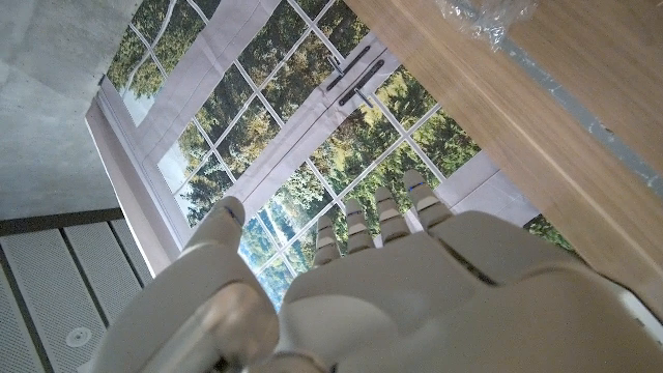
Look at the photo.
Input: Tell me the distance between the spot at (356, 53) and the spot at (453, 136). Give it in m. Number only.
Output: 0.267
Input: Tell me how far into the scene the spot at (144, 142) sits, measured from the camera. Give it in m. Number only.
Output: 0.745
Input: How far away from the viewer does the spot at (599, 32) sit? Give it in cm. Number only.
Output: 14.3
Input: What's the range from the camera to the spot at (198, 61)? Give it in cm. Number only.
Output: 66.6
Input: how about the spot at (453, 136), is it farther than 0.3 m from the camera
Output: Yes.
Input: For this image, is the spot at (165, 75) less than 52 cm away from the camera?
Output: No.
